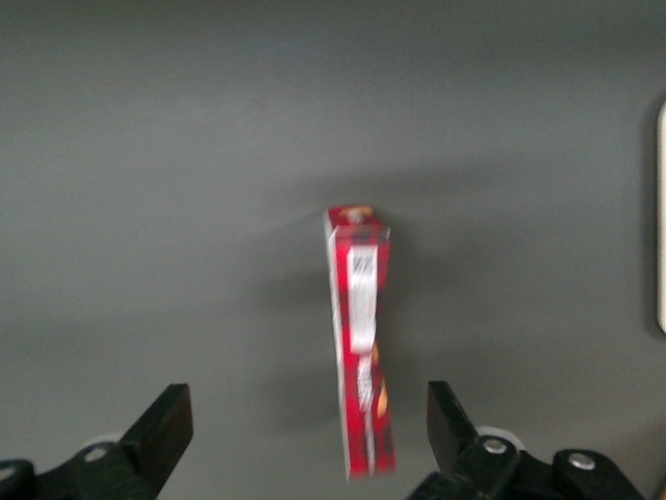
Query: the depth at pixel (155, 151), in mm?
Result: 351mm
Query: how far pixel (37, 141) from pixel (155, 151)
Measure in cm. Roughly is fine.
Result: 10cm
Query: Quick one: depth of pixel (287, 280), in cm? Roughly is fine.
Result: 39cm
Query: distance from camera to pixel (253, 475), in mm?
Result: 447mm
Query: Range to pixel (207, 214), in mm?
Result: 368mm
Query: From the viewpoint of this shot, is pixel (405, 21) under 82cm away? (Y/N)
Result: Y
